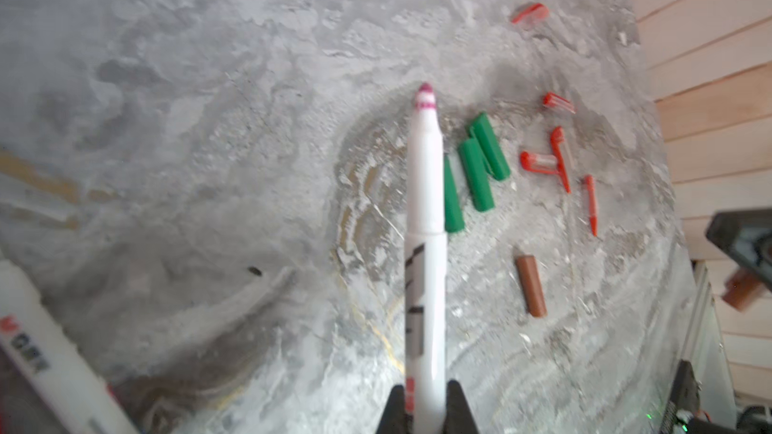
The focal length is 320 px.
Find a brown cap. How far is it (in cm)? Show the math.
Location: (526, 265)
Endpoints: (524, 255), (539, 316)
Size in pixels = √((539 − 524)² + (316 − 255)²) = 63 px
True size ≈ 4.1 cm
Distance = focal length × true size ÷ size in pixels = 320 × 4.1 ÷ 63 = 20.8 cm
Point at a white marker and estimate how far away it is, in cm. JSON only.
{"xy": [419, 392], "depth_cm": 7.5}
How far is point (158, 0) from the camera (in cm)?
10.6
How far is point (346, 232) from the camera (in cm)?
14.2
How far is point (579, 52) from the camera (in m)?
0.305
